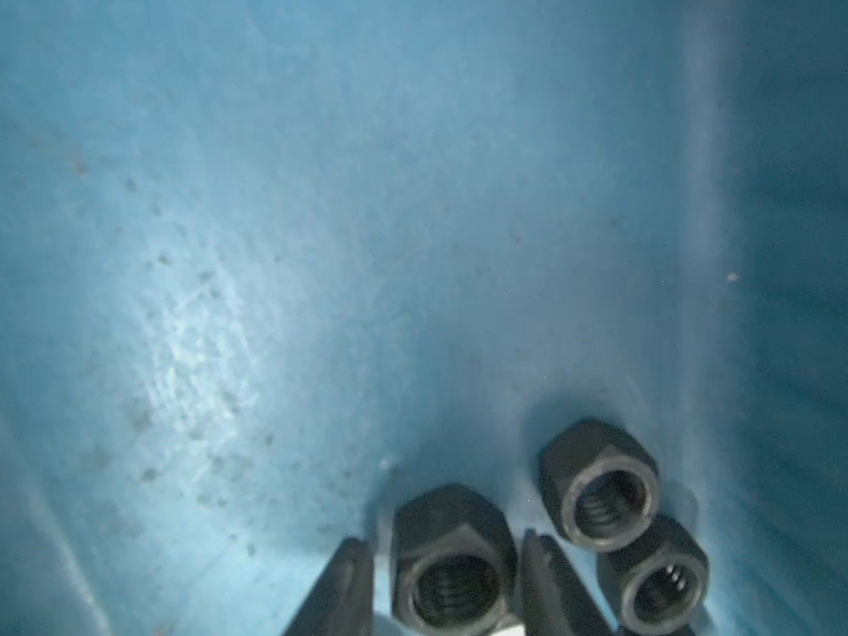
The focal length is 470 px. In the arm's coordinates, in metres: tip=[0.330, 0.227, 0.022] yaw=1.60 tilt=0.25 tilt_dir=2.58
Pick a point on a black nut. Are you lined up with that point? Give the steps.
Black nut: at (451, 565)
Where the gripper would land: (453, 547)
Offset right in the picture ≈ 0.000 m
Offset up in the picture ≈ -0.006 m
Picture right, in the arm's axes = (cos(yaw), sin(yaw)) = (cos(1.60), sin(1.60)) = (-0.029, 1.000)
Picture up, in the arm's axes = (-sin(yaw), cos(yaw)) = (-1.000, -0.029)
Move = offset right * picture right + offset up * picture up = 0.000 * (-0.029, 1.000) + (-0.006) * (-1.000, -0.029) = (0.006, 0.000) m
Goal = tip + move = (0.330, 0.227) + (0.006, 0.000) = (0.336, 0.227) m
Length of the move = sqrt(0.006^2 + 0.000^2) = 0.006 m
Lined up (within 0.02 m)? 0.006 < 0.02, so yes
